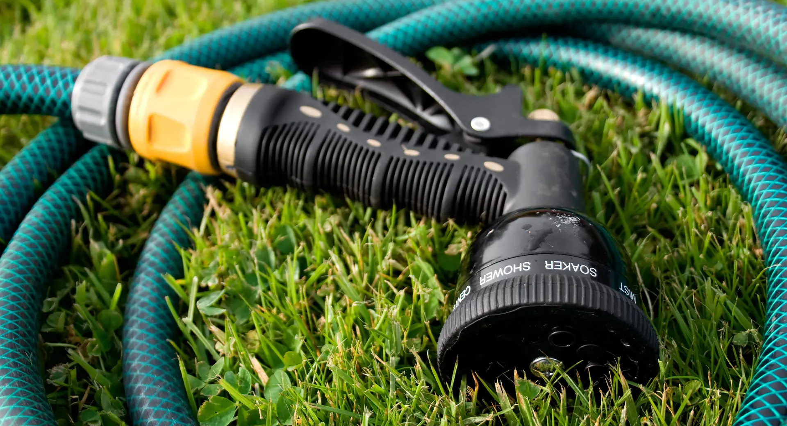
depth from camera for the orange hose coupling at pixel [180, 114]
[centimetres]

~32.5 centimetres

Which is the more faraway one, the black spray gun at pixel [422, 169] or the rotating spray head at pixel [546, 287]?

the black spray gun

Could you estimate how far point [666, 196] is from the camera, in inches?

~13.3 inches

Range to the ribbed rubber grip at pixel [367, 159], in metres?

~0.322 metres

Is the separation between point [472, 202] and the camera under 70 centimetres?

yes

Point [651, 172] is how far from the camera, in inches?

~13.8 inches

